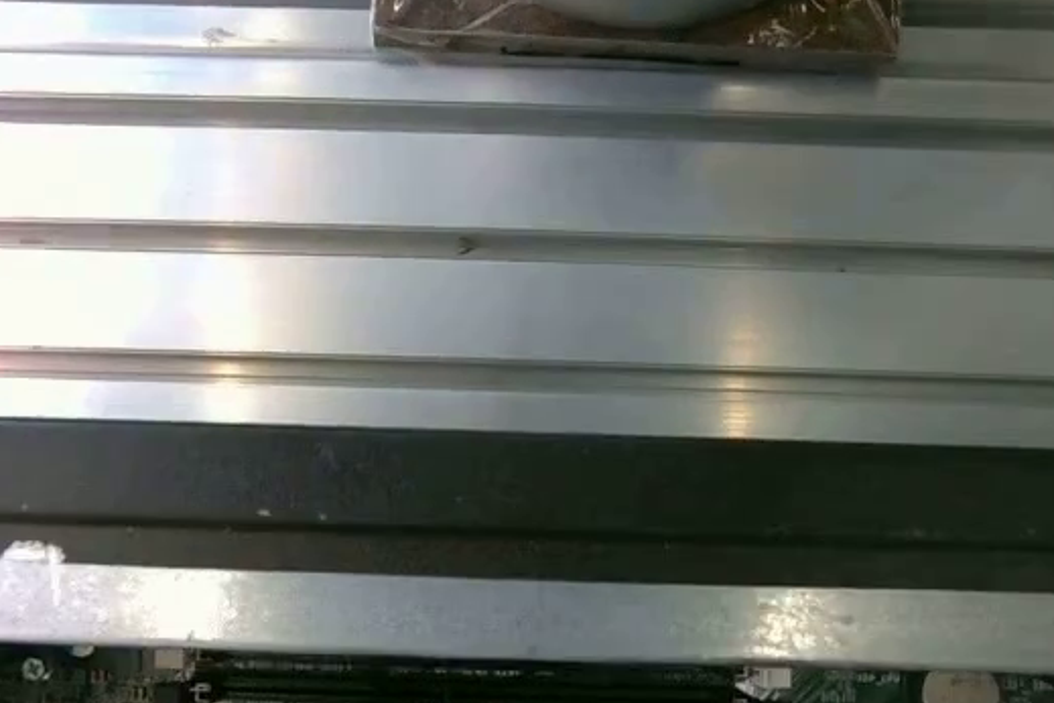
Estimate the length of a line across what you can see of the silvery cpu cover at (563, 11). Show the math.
Real span ≈ 15.6 cm
Endpoints: (374, 11), (898, 11)
Span in the image = 898 - 374 = 524 px
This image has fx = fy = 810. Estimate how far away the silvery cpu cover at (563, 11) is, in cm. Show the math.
Depth = focal length × real span / span in the image = 810 × 15.6 / 524 = 24.1 cm
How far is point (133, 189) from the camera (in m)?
0.247
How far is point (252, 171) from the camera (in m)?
0.247
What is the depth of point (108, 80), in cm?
24.9
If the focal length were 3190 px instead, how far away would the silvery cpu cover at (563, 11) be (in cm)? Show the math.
Depth = focal length × real span / span in the image = 3190 × 15.6 / 524 = 95.0 cm
